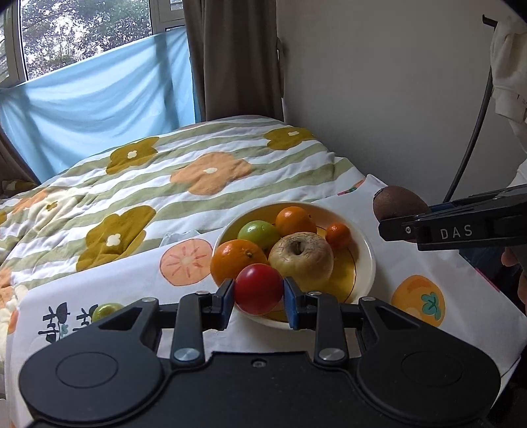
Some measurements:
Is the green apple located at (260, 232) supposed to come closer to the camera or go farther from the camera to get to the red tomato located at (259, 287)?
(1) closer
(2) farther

1

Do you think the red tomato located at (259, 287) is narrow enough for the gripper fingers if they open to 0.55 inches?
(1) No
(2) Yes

1

